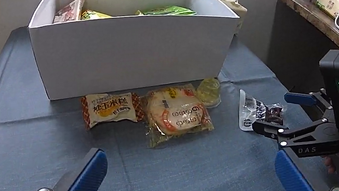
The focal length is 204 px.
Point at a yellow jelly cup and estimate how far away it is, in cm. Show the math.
Pixel: (209, 90)
Opposite edges: (207, 78), (208, 107)
Size in pixels = √((208 - 207)² + (107 - 78)²) = 29 px
True size ≈ 4.6 cm
Depth = focal length · true size / size in pixels = 204 · 4.6 / 29 = 32.4 cm
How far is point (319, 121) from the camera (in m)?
0.22
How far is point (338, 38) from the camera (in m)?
0.47
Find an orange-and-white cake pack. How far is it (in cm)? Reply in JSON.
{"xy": [108, 109], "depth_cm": 24.1}
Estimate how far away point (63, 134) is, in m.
0.22
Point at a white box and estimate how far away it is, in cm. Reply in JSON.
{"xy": [134, 56], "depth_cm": 25.8}
